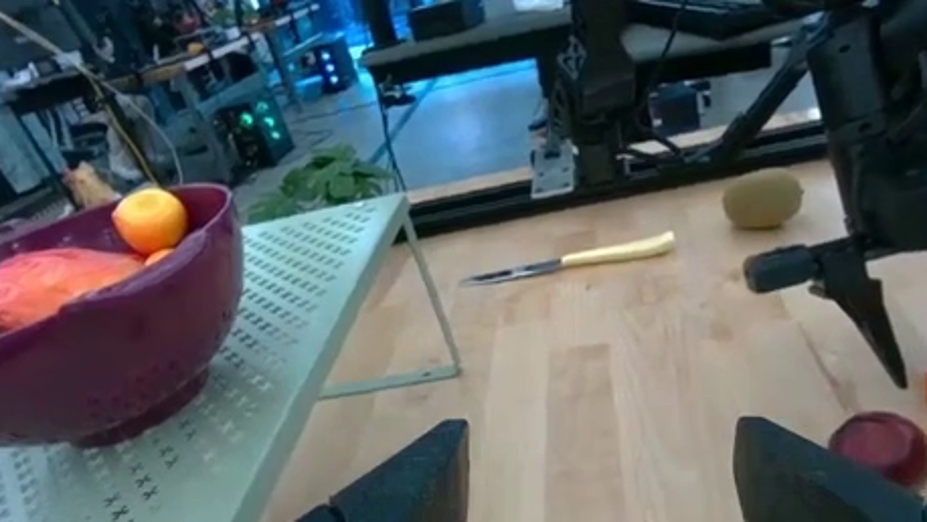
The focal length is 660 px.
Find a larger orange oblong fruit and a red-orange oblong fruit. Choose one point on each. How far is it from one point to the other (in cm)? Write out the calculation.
Larger orange oblong fruit: pixel (152, 219), depth ≈ 30.6 cm
Red-orange oblong fruit: pixel (39, 280), depth ≈ 25.7 cm
Difference across the image ≈ 3.6 cm
Depth difference = 30.6 − 25.7 = 4.9 cm
Total distance = √(difference across the image² + depth difference²) = √(3.6² + 4.9²) = 6.1 cm
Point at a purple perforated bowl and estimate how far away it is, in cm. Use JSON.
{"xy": [79, 379], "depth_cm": 22.2}
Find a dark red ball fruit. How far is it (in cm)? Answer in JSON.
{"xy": [881, 440], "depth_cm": 32.7}
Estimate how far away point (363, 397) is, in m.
0.535
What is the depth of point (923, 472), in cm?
32.1
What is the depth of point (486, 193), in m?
0.823
